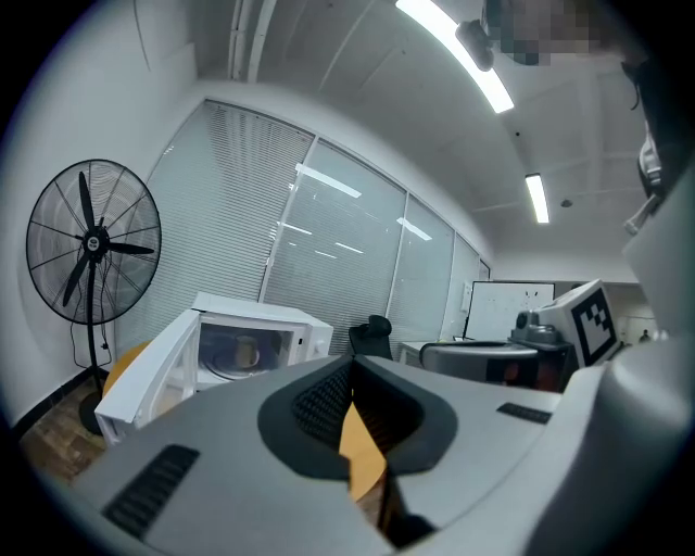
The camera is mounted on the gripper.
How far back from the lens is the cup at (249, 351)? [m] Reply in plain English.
Seen from the camera, the cup at (249, 351) lies at a depth of 0.47m.

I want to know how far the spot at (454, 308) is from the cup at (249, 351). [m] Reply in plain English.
In the real scene, the spot at (454, 308) and the cup at (249, 351) are separated by 2.60m, point to point.

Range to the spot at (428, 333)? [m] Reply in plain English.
The camera is separated from the spot at (428, 333) by 1.88m.

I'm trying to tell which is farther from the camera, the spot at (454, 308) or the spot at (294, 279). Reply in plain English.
Depth comparison of the spot at (454, 308) and the spot at (294, 279): the farther is the spot at (454, 308).

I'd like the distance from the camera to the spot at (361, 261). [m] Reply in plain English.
Along the camera's viewing axis, the spot at (361, 261) is 1.38m out.

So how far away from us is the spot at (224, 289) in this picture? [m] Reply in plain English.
The estimated depth of the spot at (224, 289) from the camera is 0.89m.

